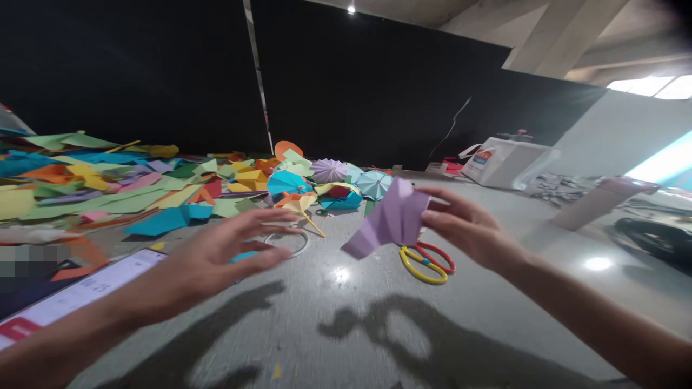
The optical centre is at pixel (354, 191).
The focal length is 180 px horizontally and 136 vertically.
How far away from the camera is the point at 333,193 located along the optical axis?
0.531 m

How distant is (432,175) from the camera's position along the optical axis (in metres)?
0.890

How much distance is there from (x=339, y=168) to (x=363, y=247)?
433mm

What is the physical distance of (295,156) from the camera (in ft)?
1.854

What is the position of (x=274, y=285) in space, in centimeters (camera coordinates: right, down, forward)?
(-12.5, 19.3, 27.2)

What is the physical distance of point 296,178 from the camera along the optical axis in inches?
18.70

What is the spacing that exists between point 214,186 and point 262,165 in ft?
0.527

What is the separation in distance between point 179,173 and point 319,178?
45.3 centimetres

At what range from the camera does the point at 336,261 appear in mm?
328

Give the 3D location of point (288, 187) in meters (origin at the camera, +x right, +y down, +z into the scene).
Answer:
(-0.159, -0.016, 0.421)

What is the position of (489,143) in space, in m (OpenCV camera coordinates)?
(0.613, -0.294, 0.793)

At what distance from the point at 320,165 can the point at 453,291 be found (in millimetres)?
502

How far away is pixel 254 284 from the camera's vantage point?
10.61 inches

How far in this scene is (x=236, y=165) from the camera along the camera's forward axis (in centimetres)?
57.3

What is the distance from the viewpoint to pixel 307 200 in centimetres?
38.4

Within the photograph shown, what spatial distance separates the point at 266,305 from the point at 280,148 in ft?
2.040

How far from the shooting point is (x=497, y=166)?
777mm

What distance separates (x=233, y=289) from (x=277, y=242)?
0.114 metres
